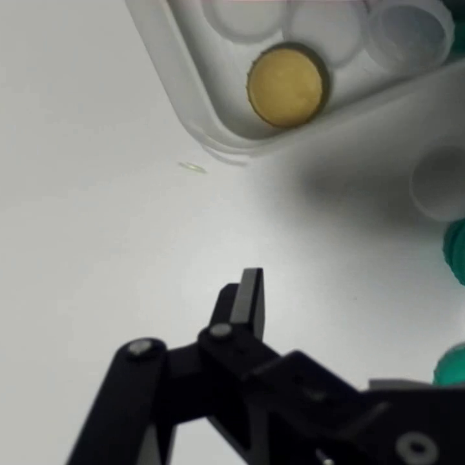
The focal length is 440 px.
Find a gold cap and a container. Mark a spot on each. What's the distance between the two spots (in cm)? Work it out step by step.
Gold cap: at (284, 87), depth: about 20.5 cm
Container: at (175, 67), depth: about 20.7 cm
Gap across the image: about 5.2 cm
Depth gap = 20.7 - 20.5 = 0.2 cm
Total distance = sqrt(gap across the image^2 + depth gap^2) = sqrt(5.2^2 + 0.2^2) = 5.2 cm
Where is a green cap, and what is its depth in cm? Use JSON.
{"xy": [463, 252], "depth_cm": 21.3}
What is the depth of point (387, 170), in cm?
22.9
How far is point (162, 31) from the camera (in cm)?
21.3
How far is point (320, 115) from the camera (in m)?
0.22
